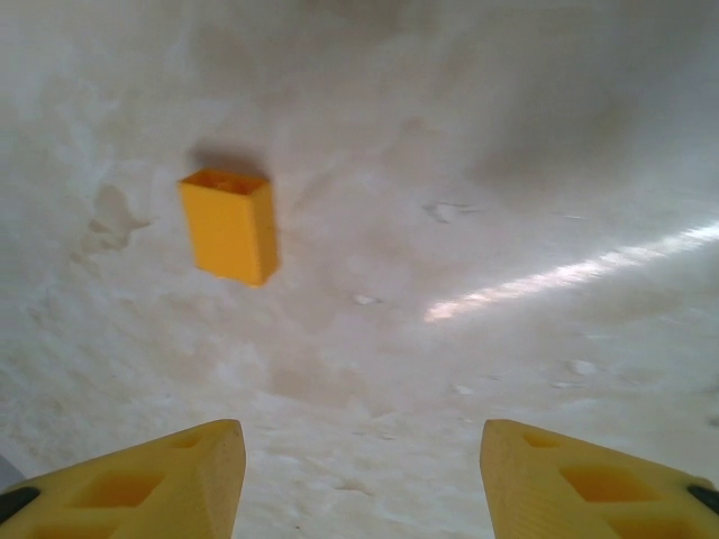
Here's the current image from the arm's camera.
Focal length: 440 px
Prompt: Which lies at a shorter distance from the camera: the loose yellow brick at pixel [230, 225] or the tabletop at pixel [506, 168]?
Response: the tabletop

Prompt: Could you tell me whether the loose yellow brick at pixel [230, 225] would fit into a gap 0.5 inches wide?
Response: no

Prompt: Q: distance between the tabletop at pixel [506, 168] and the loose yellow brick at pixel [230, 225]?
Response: 3.8 inches

